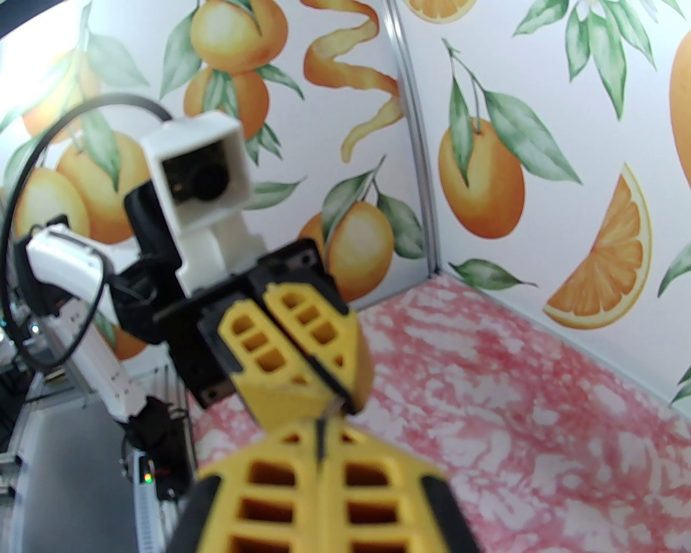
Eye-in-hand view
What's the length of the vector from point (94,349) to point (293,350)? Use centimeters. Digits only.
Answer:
42.8
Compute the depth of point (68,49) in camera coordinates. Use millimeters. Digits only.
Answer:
496
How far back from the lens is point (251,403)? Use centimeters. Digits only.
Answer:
12.3
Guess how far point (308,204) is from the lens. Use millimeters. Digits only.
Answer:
822
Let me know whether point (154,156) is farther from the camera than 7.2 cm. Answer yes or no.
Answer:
yes
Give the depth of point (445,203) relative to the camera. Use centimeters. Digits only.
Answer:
87.3
